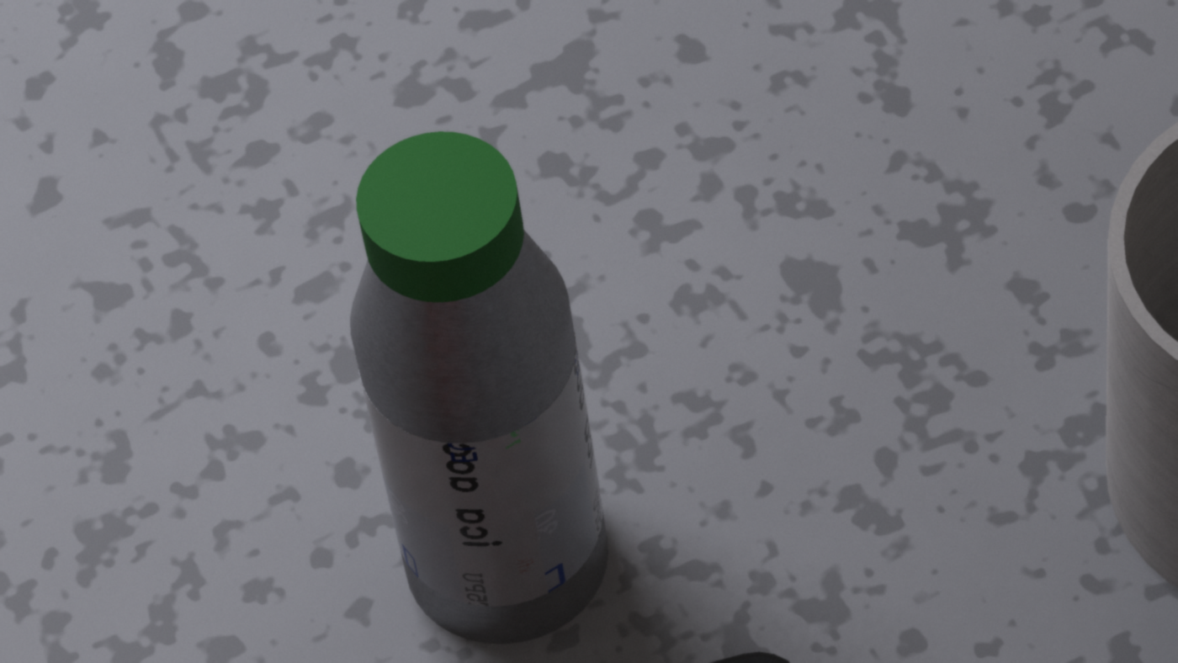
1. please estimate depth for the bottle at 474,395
The bottle at 474,395 sits about 33.6 in away.
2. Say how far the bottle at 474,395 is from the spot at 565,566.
They're about 2.8 in apart.
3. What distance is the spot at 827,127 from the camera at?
Depth: 39.2 in.
